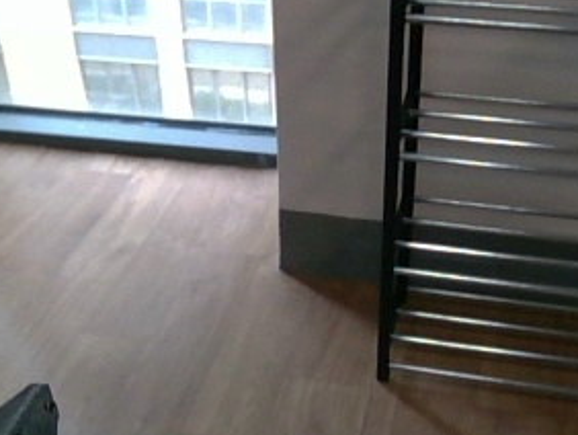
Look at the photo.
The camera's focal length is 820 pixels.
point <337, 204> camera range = 1167 mm
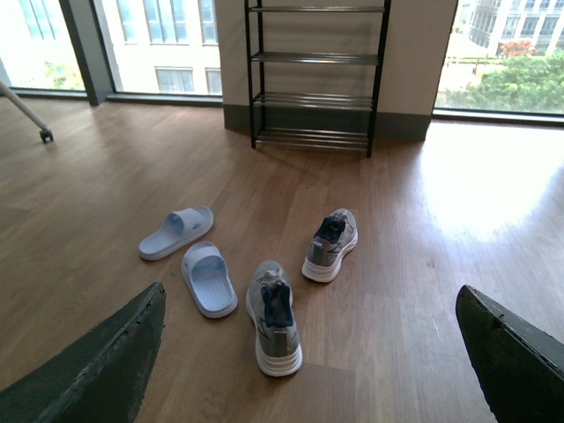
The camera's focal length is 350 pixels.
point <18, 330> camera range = 713 mm
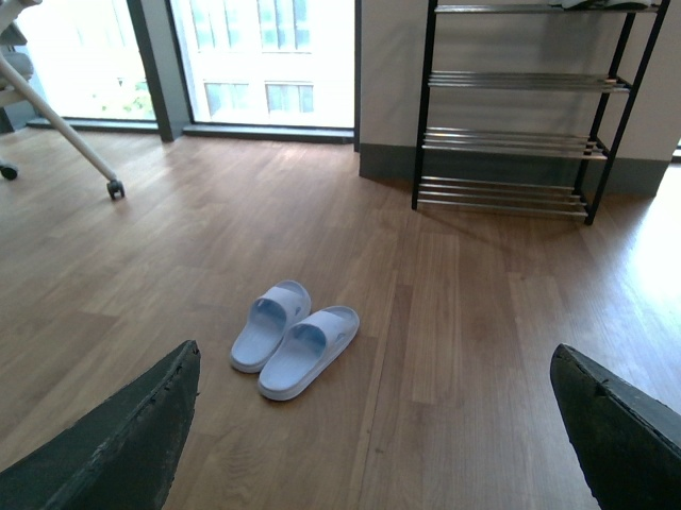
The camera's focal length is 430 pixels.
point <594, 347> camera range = 789 mm
